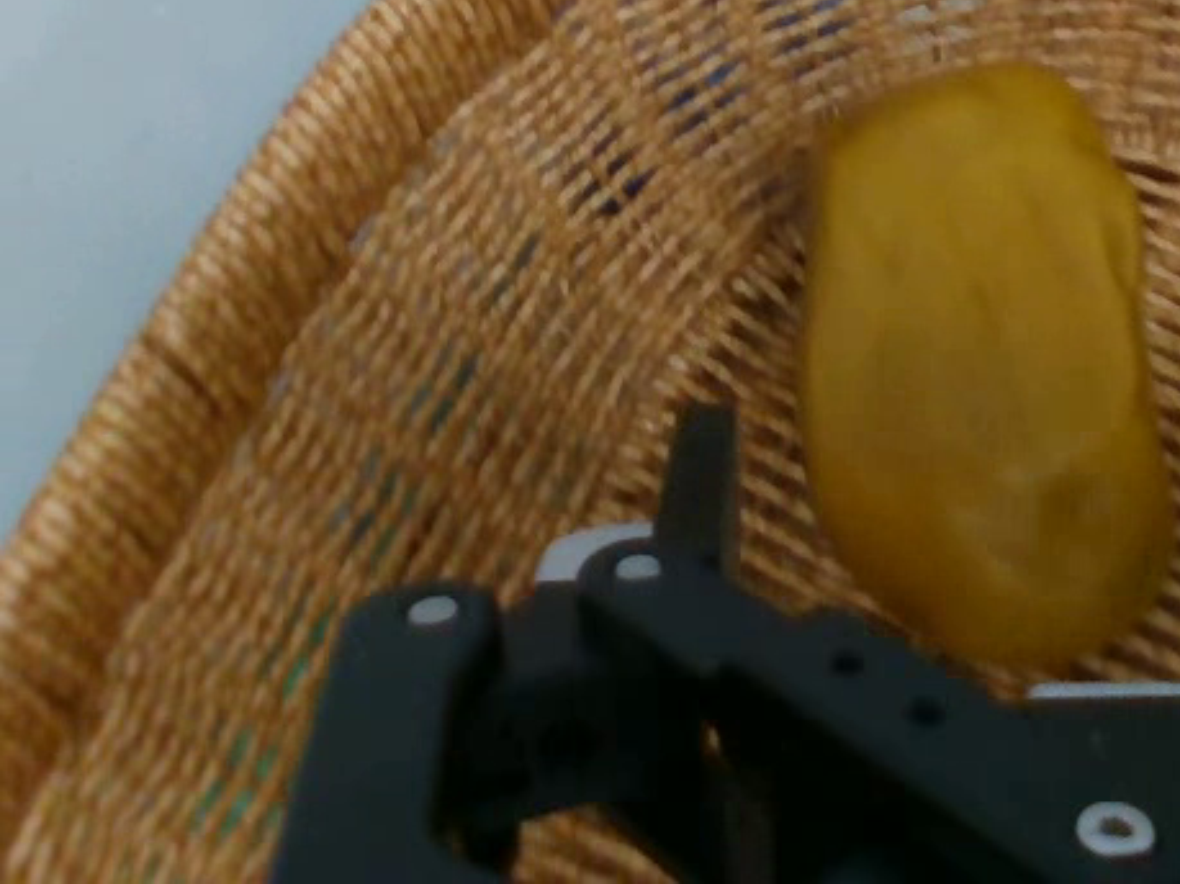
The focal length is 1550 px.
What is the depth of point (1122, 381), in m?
0.215
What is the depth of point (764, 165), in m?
0.279
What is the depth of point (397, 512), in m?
0.244
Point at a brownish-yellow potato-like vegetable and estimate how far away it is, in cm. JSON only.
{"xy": [983, 358], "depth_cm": 21.5}
